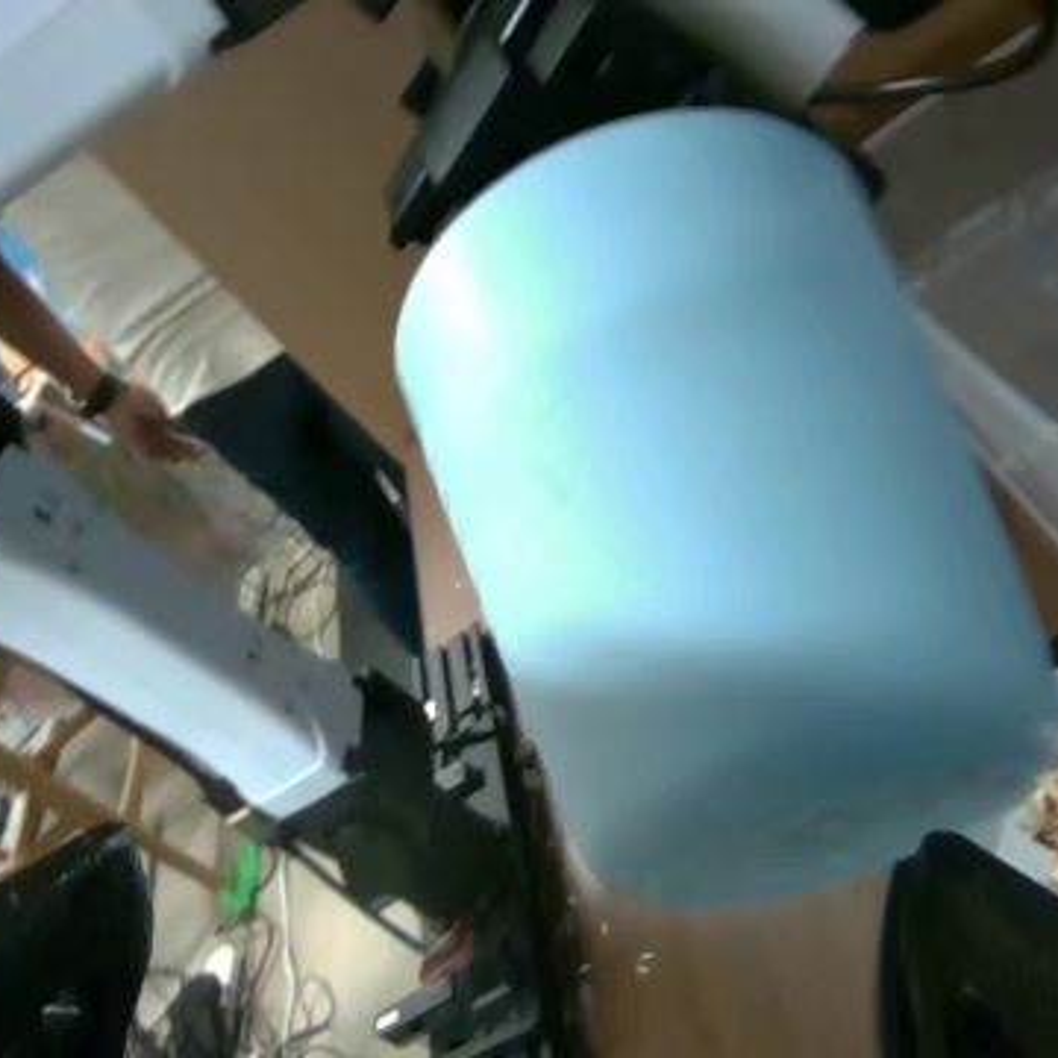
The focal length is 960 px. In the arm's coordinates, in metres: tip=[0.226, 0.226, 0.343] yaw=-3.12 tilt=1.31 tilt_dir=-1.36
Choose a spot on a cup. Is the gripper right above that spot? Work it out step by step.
Cup: pixel (712, 468)
Spot straight below the gripper: below the picture
Offset right in the picture ≈ 0.030 m
Offset up in the picture ≈ 0.038 m
Picture right, in the arm's axes = (cos(yaw), sin(yaw)) = (cos(-3.12), sin(-3.12)) = (-1.000, -0.022)
Picture up, in the arm's axes = (-sin(yaw), cos(yaw)) = (0.022, -1.000)
Move = offset right × picture right + offset up × picture up = 0.030 × (-1.000, -0.022) + 0.038 × (0.022, -1.000) = (-0.029, -0.039) m
Target = tip + move = (0.226, 0.226) + (-0.029, -0.039) = (0.197, 0.187) m
Distance to move = √((-0.029)² + (-0.039)²) = 0.049 m
Lined up (within 0.02 m)? 0.049 ≥ 0.02, so no
